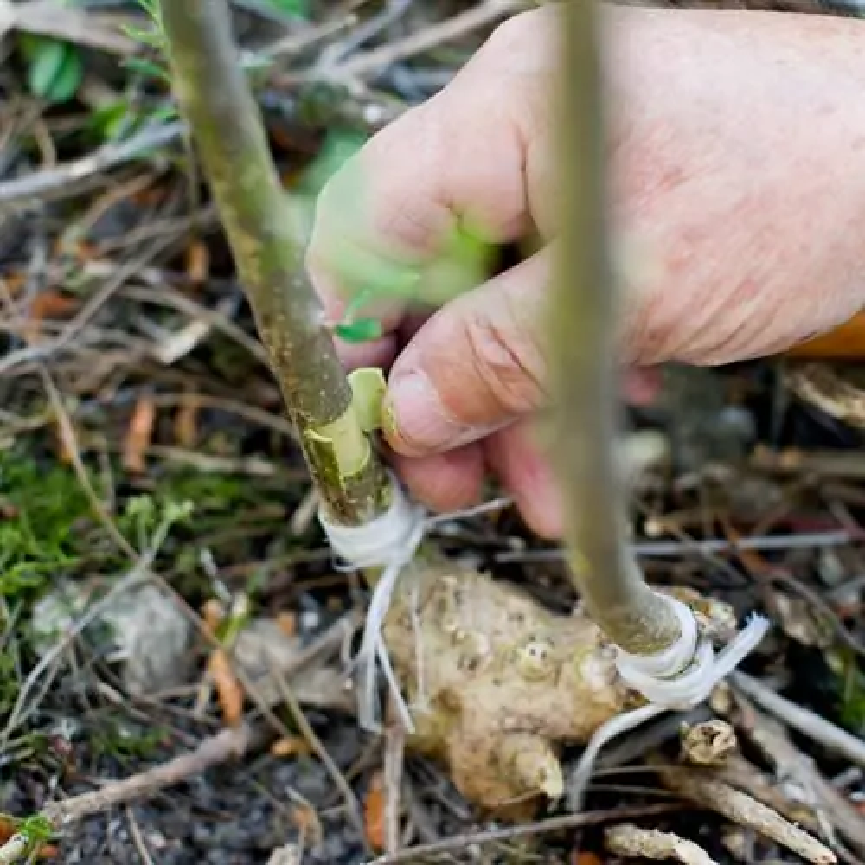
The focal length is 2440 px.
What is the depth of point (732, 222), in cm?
65.3
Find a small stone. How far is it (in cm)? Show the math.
Position in the image: (123, 632)
Opposite edges: (37, 604), (189, 658)
Size in pixels = √((189 - 37)² + (658 - 604)²) = 161 px
True size ≈ 4.9 cm
Depth = focal length · true size / size in pixels = 2440 · 4.9 / 161 = 74.3 cm
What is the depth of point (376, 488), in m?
0.69
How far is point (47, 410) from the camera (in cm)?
79.8
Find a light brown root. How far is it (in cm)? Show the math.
Position in the image: (497, 682)
Opposite edges: (405, 576), (561, 791)
Size in pixels = √((561 - 405)² + (791 - 576)²) = 266 px
True size ≈ 7.7 cm
Depth = focal length · true size / size in pixels = 2440 · 7.7 / 266 = 70.6 cm
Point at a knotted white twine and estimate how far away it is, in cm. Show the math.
Position in the image: (388, 556)
Opposite edges: (367, 729), (398, 483)
Size in pixels = √((398 - 367)² + (729 - 483)²) = 248 px
True size ≈ 7.2 cm
Depth = focal length · true size / size in pixels = 2440 · 7.2 / 248 = 70.8 cm
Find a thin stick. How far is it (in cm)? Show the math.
Position in the image: (320, 753)
Opposite edges: (274, 670), (365, 836)
Size in pixels = √((365 - 274)² + (836 - 670)²) = 189 px
True size ≈ 5.6 cm
Depth = focal length · true size / size in pixels = 2440 · 5.6 / 189 = 72.3 cm
